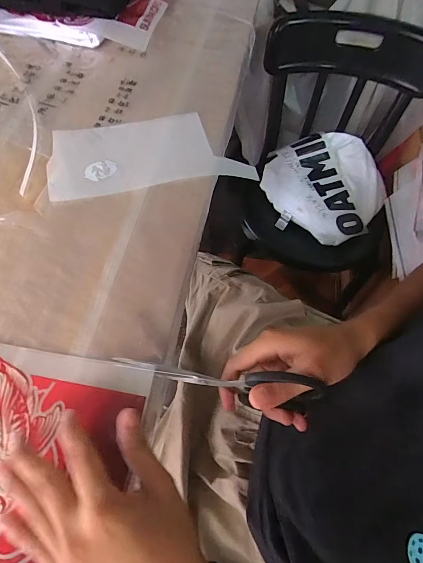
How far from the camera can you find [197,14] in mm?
613

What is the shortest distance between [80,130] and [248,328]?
397 mm

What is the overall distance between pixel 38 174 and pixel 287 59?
64.6 cm

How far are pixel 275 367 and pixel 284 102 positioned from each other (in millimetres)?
809

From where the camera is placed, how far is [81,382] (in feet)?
1.00

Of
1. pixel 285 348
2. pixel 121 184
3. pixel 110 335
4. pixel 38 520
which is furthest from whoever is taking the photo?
pixel 121 184

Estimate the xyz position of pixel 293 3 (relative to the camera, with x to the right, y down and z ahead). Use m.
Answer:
(0.195, -0.665, 0.793)

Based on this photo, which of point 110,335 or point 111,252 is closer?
point 110,335

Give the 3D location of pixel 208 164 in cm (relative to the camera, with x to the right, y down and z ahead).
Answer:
(-0.3, -15.5, 43.9)

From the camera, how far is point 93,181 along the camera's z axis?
0.42 m

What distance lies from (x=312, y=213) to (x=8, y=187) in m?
0.64

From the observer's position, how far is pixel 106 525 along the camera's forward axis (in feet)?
0.68

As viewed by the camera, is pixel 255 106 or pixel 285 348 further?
pixel 255 106

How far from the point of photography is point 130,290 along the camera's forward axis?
0.35 meters

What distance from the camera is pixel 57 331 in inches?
12.90

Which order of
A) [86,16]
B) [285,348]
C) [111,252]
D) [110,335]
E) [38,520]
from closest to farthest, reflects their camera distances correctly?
[38,520] < [285,348] < [110,335] < [111,252] < [86,16]

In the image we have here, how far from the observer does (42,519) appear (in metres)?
0.22

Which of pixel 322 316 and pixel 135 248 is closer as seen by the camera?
pixel 135 248

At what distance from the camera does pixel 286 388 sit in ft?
0.88

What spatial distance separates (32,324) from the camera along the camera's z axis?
329 millimetres

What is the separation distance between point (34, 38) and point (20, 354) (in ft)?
1.75

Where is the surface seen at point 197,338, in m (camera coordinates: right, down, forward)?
(-0.025, 0.103, 0.605)

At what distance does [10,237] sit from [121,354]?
19.2 cm
